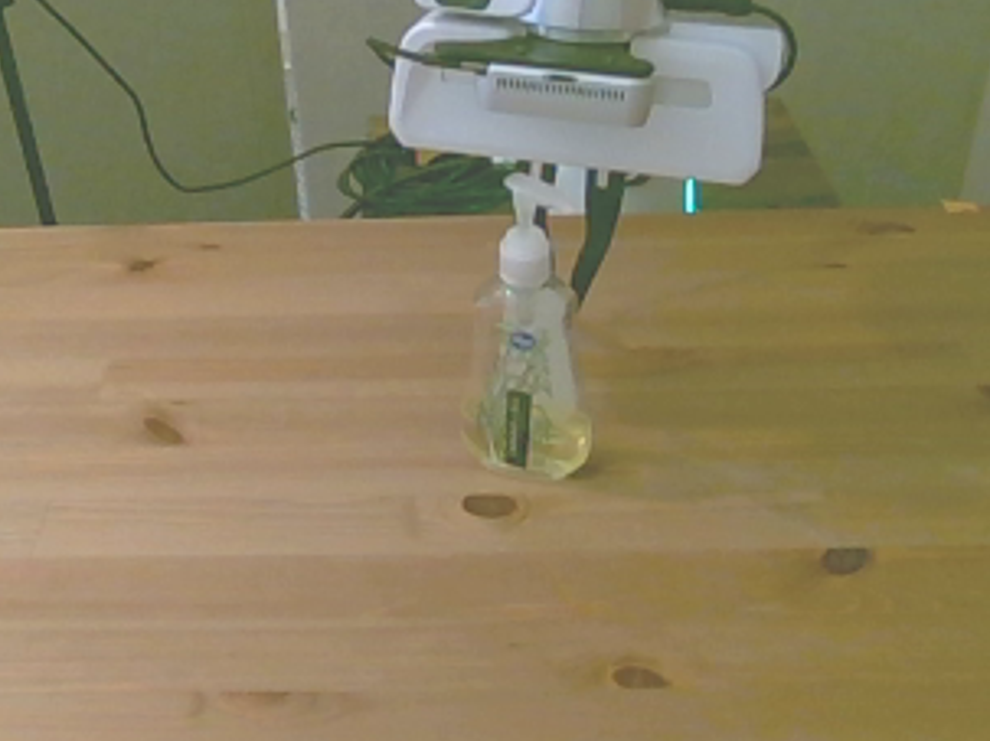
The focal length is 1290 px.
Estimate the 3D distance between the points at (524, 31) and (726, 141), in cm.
11.8
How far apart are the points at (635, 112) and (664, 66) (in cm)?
2.8
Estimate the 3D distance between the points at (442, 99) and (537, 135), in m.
0.054
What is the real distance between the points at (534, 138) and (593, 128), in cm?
3.2
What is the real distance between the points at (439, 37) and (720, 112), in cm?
14.9
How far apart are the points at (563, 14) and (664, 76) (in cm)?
6.6
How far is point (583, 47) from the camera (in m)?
0.644
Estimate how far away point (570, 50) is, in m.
0.644
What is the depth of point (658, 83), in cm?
65.6
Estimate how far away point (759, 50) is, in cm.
64.8
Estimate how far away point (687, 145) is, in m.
0.663
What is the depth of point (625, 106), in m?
0.663
